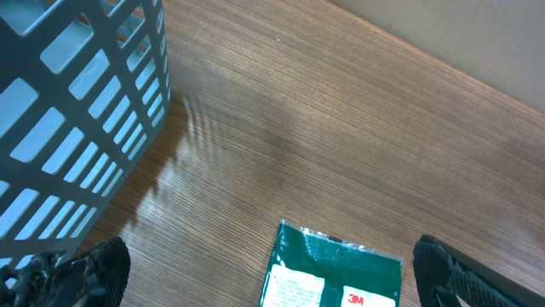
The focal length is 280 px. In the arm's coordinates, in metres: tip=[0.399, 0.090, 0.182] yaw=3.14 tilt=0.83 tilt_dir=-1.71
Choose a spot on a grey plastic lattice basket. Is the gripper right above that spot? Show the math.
Grey plastic lattice basket: at (86, 89)
Where the gripper would land: (242, 257)
Offset right in the picture ≈ -0.094 m
Offset up in the picture ≈ 0.081 m
Picture right, in the arm's axes = (cos(yaw), sin(yaw)) = (cos(3.14), sin(3.14)) = (-1.000, 0.002)
Picture up, in the arm's axes = (-sin(yaw), cos(yaw)) = (-0.002, -1.000)
Move = offset right · picture right + offset up · picture up = -0.094 · (-1.000, 0.002) + 0.081 · (-0.002, -1.000) = (0.094, -0.081) m
New position = tip + move = (0.399, 0.090) + (0.094, -0.081) = (0.493, 0.009) m
Length of the move = √(0.094² + (-0.081)²) = 0.124 m
Lined up (within 0.02 m)? 0.124 ≥ 0.02, so no
